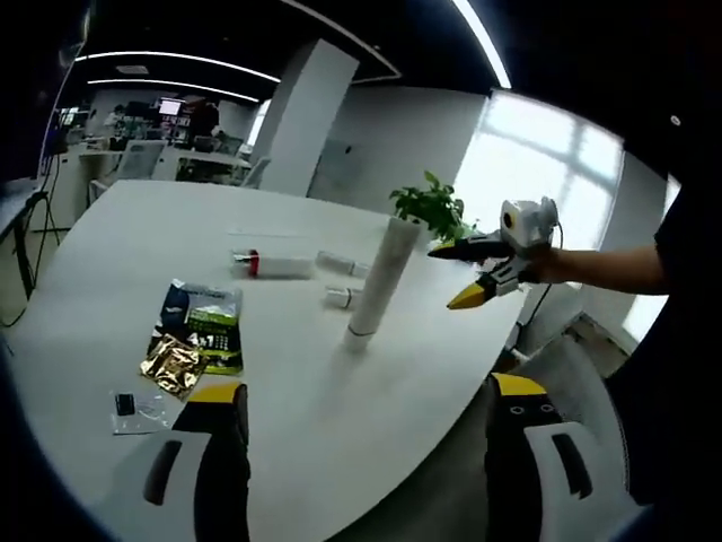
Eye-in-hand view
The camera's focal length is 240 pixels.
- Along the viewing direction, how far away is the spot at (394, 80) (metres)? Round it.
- About 2.91 m
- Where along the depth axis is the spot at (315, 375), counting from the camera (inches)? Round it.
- About 10 in
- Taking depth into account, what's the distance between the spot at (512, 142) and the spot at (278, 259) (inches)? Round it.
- About 109 in
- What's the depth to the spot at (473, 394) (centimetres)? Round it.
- About 31 cm
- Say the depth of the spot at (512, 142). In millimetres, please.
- About 2008 mm
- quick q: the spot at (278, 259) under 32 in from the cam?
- Yes
